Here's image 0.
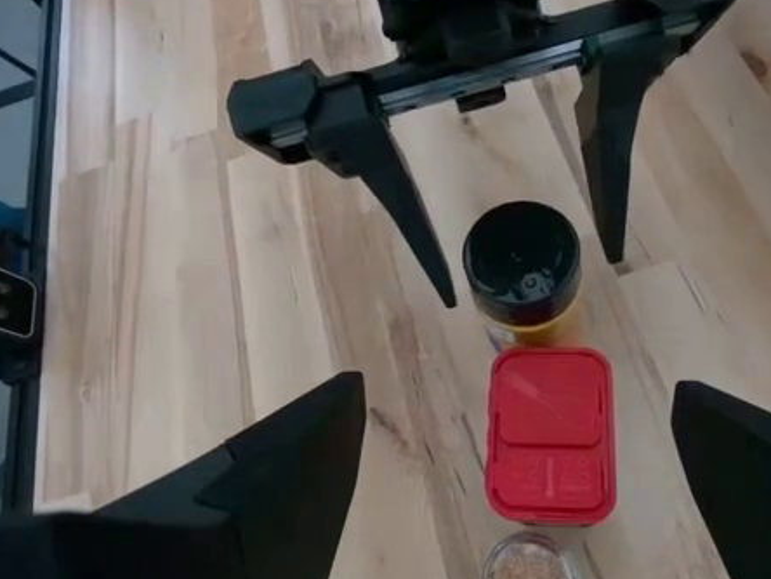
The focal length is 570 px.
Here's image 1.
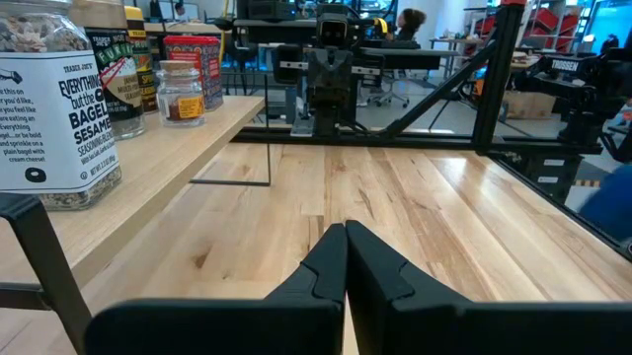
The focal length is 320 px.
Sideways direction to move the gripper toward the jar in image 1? left
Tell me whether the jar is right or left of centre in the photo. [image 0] right
